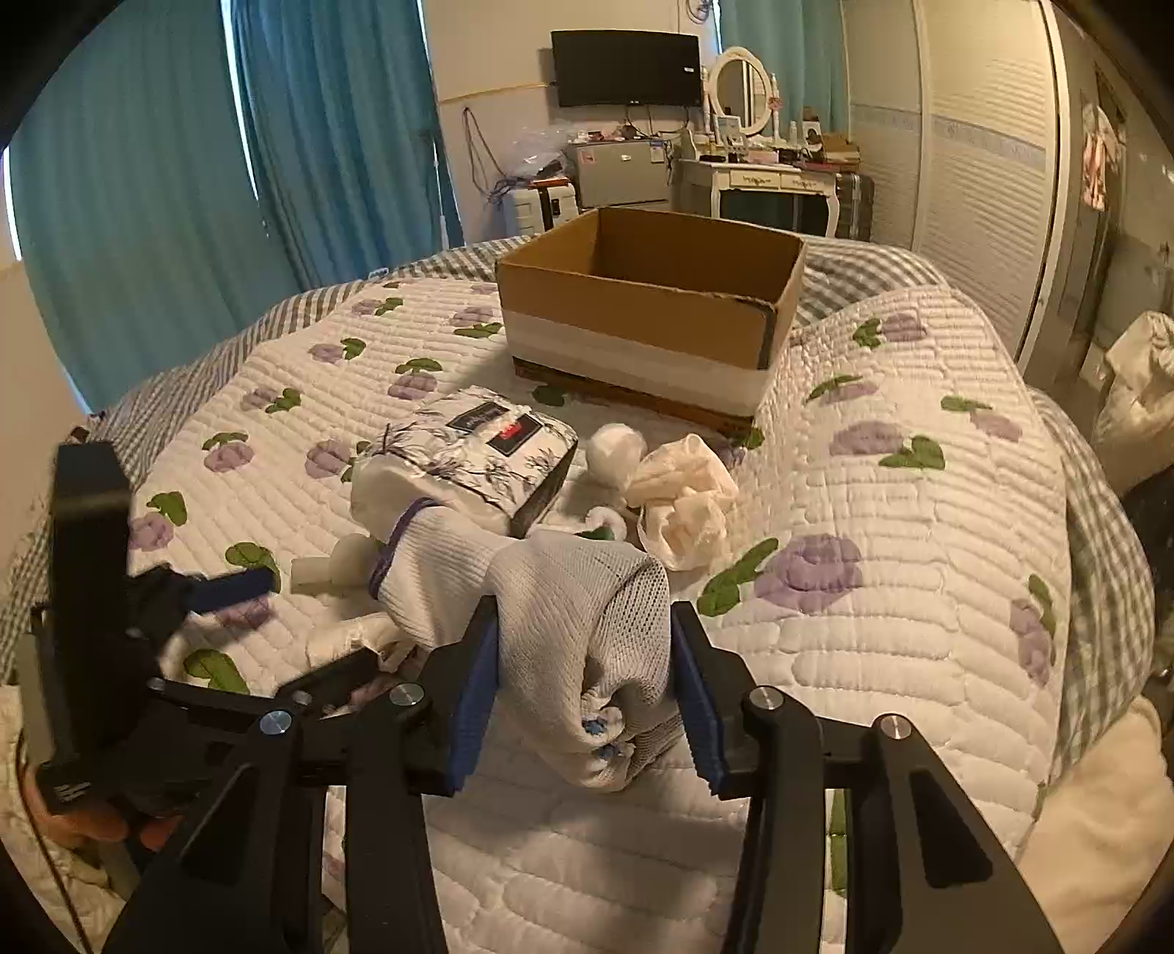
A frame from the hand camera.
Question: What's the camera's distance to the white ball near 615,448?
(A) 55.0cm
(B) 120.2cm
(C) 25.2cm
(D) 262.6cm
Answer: (C) 25.2cm

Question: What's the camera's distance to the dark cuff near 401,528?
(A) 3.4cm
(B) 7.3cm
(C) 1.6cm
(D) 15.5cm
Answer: (D) 15.5cm

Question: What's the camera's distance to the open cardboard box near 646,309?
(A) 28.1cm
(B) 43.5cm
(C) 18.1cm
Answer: (A) 28.1cm

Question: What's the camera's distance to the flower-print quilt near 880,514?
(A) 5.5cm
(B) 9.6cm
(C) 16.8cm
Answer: (C) 16.8cm

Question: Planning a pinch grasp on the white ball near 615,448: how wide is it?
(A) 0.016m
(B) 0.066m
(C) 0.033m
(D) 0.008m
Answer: (C) 0.033m

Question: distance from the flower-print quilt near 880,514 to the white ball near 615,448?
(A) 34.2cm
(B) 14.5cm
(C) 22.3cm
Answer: (B) 14.5cm

